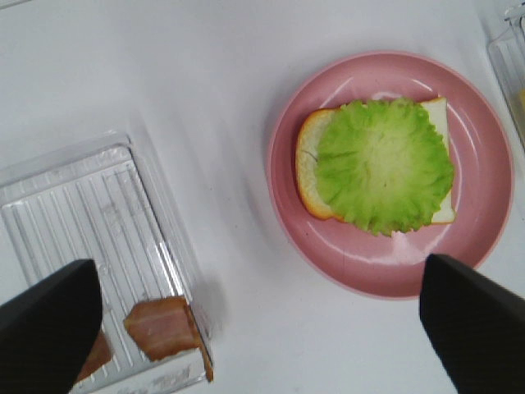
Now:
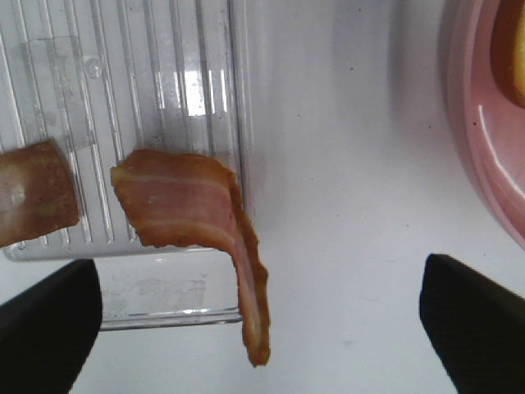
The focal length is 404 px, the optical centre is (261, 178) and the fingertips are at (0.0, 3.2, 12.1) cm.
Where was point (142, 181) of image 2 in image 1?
[141, 323]
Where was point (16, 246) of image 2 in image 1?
[78, 386]
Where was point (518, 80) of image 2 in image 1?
[305, 201]
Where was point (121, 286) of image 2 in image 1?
[143, 385]
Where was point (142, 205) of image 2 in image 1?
[145, 337]
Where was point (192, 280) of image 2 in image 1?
[182, 369]
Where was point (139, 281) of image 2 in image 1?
[153, 379]
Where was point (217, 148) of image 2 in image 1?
[178, 290]
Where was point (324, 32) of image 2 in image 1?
[215, 213]
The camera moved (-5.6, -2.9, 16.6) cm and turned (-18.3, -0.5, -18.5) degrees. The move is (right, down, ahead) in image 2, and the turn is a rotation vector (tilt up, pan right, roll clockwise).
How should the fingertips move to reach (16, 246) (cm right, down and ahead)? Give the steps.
In image 1: (78, 386)
Lens distortion: small
Without the rotation = (78, 386) rotated by (18.3, 0.5, 18.5) degrees = (64, 183)
Parallax in y = 183 - 246 = -63 px
Pixels from centre = 183 - 178 = 5 px
Depth = (focal length * move down - pixels from centre * move ahead) / parallax = (404 * (-2.9) - 5 * 16.6) / (-63) = (-1171.6 - 83) / (-63) = -1254.6 / (-63) = 19.9 cm
Right of the camera: about -11.9 cm
Down from the camera: about 3.3 cm
Offset = (right, down, depth) - fingertips = (-11.9, 3.3, 19.9) - (0.0, 3.2, 12.1) = (-11.9, 0.1, 7.8) cm
If I closed now, would that point be between the fingertips? no
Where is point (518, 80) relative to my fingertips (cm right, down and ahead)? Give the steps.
In image 1: (305, 201)
Lens distortion: small
Without the rotation = (305, 201) rotated by (18.3, 0.5, 18.5) degrees = (321, 86)
Parallax in x = 321 - 518 = -197 px
Pixels from centre = 321 - 261 = 60 px
Depth = (focal length * move right - pixels from centre * move ahead) / parallax = (404 * (-5.6) - 60 * 16.6) / (-197) = (-2262.4 - 996) / (-197) = -3258.4 / (-197) = 16.5 cm
Right of the camera = (x - centre x) * depth / focal length = (518 - 261) * 16.5 / 404 = 10.5 cm
Down from the camera = (y - centre y) * depth / focal length = (80 - 178) * 16.5 / 404 = -4.0 cm
Offset = (right, down, depth) - fingertips = (10.5, -4.0, 16.5) - (0.0, 3.2, 12.1) = (10.5, -7.2, 4.4) cm
If I closed now, would that point be between the fingertips? no
